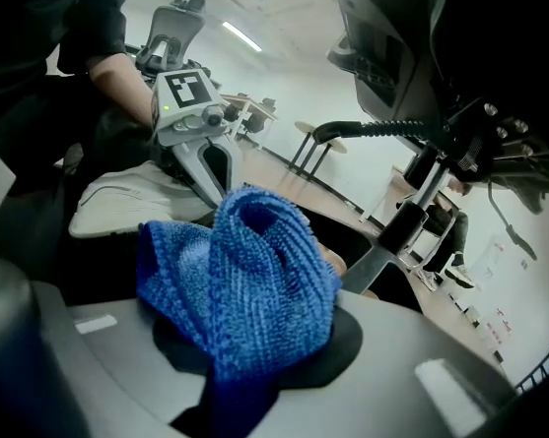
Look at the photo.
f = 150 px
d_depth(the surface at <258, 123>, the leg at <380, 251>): 2.66 m.
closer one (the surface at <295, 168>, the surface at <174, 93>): The surface at <174, 93>.
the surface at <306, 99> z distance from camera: 2.56 m.
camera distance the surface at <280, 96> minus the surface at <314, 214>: 2.53 m.
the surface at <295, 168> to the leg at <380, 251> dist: 2.66 m.
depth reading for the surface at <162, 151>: 0.16 m.
